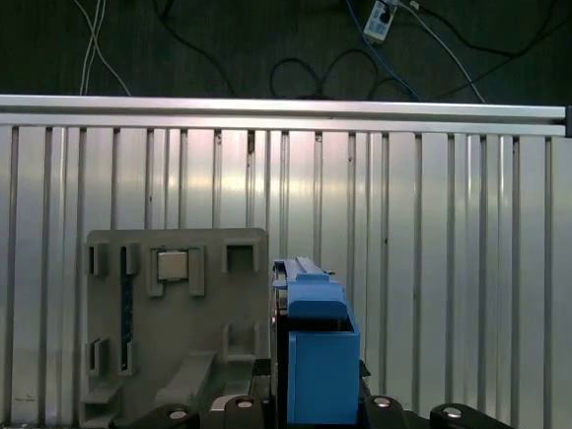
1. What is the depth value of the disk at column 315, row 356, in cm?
11.3 cm.
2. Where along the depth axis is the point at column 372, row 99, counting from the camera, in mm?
1332 mm.
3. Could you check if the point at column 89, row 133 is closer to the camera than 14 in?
No.
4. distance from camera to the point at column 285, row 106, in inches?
18.5 in.
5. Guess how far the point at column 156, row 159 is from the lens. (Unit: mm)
463 mm.
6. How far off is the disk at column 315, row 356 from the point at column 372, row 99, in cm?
132.3 cm.
